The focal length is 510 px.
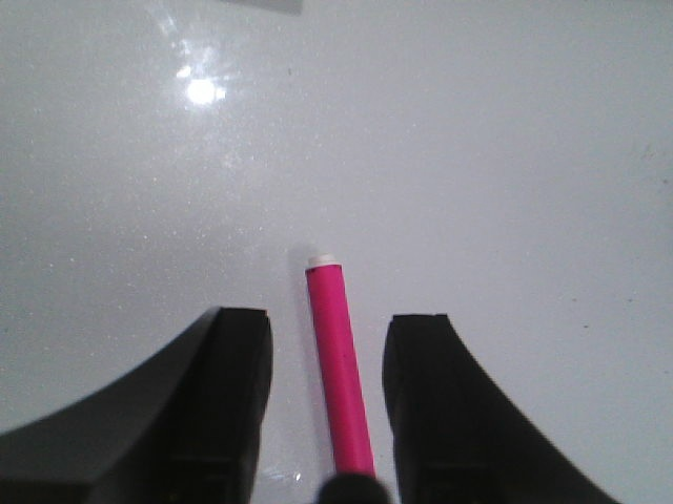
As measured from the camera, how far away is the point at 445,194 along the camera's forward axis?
0.809 feet

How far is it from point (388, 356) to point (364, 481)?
3.3 cm

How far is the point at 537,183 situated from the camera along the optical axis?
255mm

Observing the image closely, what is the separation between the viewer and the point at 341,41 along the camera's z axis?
257 millimetres

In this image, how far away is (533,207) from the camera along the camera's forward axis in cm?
25.2

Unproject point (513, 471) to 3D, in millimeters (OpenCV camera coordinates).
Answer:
(23, 32, 69)

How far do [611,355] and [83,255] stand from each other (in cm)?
23.8

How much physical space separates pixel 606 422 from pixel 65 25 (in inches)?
11.95

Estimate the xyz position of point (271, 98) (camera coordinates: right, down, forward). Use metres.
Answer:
(-0.031, -0.062, 0.244)

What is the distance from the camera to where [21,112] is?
22.5 centimetres

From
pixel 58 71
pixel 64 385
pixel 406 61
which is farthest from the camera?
pixel 406 61

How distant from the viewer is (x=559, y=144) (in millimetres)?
262

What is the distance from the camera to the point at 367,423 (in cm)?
21.8

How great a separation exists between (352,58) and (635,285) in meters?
0.176

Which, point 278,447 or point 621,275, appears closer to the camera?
point 278,447

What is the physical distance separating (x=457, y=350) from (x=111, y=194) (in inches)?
6.91

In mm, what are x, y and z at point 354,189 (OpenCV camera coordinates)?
(8, -18, 240)

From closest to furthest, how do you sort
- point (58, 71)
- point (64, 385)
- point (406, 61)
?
point (64, 385), point (58, 71), point (406, 61)

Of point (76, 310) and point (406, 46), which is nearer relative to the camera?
point (76, 310)

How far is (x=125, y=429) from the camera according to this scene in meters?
0.069

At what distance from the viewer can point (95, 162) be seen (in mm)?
225

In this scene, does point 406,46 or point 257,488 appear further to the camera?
point 406,46

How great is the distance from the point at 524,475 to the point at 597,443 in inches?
7.74
